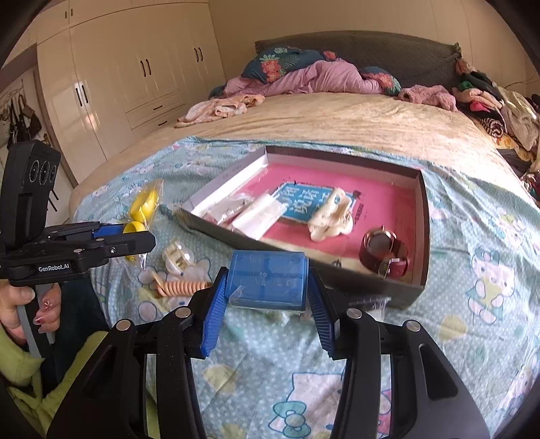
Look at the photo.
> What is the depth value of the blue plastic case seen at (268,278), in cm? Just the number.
10.5
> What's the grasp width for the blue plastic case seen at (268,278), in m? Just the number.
0.043
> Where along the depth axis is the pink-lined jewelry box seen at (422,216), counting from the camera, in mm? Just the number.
208
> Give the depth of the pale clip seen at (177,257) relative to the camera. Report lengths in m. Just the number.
0.222
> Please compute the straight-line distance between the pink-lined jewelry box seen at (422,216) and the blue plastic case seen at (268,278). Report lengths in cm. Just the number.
22.2
